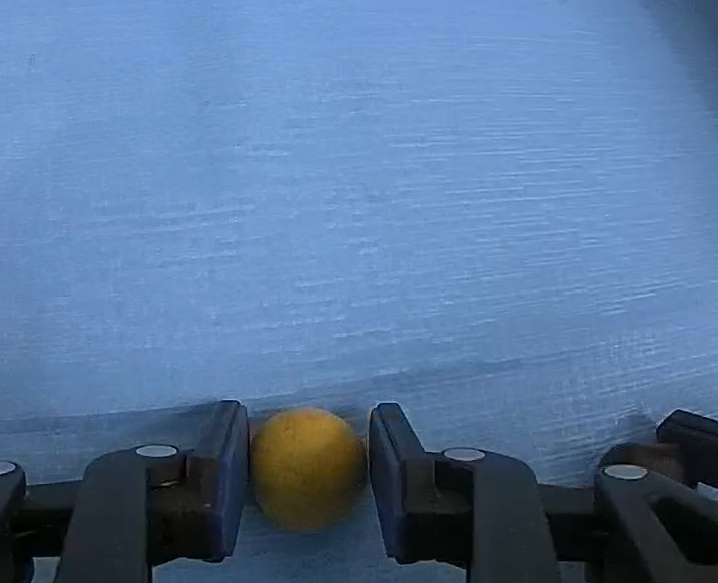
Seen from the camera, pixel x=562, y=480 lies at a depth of 7.3 inches.
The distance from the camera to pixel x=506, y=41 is 9.7 inches.
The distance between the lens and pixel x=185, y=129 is 8.2 inches.
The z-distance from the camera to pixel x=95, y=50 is 8.4 inches.
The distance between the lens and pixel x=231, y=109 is 8.4 inches.
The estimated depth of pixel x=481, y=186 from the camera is 8.6 inches.
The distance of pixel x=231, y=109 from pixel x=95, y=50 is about 1.9 inches.
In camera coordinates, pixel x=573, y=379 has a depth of 7.7 inches.
